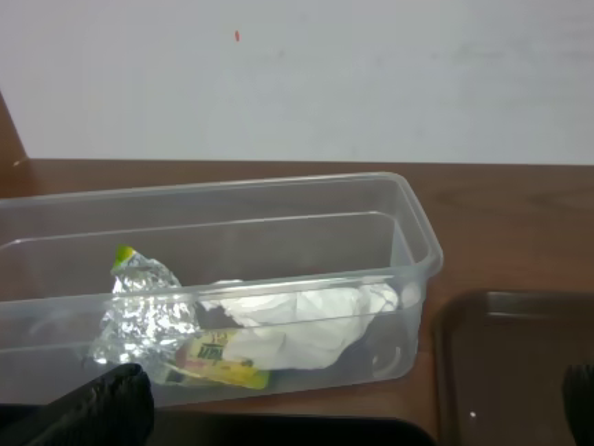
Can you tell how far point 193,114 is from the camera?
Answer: 64 cm.
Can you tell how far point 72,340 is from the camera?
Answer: 27 cm.
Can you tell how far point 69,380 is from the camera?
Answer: 29 cm.
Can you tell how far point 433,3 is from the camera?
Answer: 51 cm.
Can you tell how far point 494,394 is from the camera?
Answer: 27 cm.
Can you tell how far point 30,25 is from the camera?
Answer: 63 cm.
